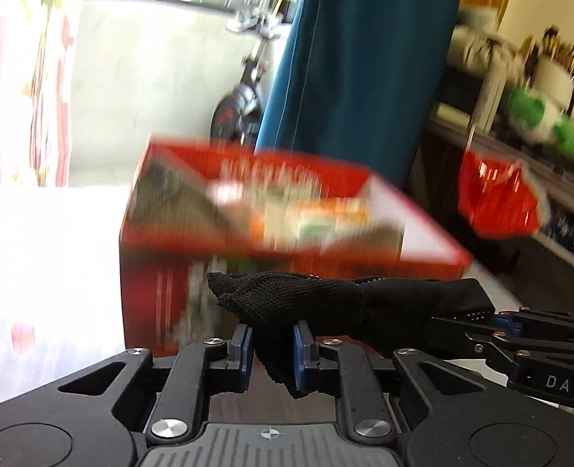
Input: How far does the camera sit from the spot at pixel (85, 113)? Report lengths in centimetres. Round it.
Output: 163 cm
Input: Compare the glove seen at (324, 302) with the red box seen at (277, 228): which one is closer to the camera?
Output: the glove
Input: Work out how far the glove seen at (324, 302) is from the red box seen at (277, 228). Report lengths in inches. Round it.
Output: 8 in
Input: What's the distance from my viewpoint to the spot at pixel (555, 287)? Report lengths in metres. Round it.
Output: 0.73 m
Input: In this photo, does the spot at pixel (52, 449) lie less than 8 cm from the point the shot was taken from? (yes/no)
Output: yes
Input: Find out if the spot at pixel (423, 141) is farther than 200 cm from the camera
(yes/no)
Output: no
